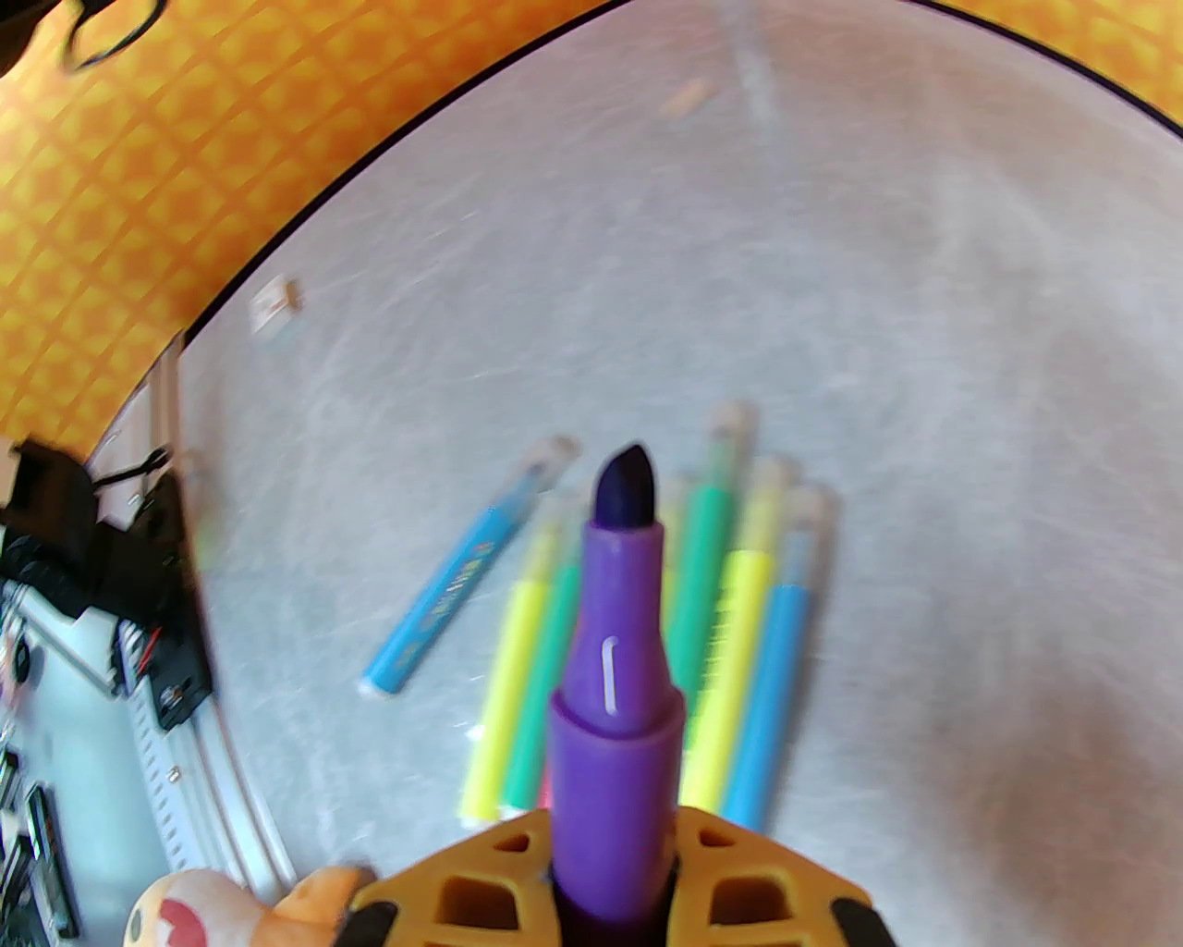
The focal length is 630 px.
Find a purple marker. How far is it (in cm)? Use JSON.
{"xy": [617, 711], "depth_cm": 5.6}
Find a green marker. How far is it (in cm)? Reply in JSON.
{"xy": [713, 504], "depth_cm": 21.8}
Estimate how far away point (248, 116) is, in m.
0.401
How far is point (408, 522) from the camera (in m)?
0.281
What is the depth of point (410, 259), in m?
0.369
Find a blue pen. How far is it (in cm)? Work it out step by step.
Pixel: (503, 518)
Endpoints: (370, 694), (564, 437)
Apparent size = √((564 - 370)² + (694 - 437)²) = 322 px
Real size ≈ 13.8 cm
Depth = focal length · real size / apparent size = 630 · 13.8 / 322 = 27.0 cm
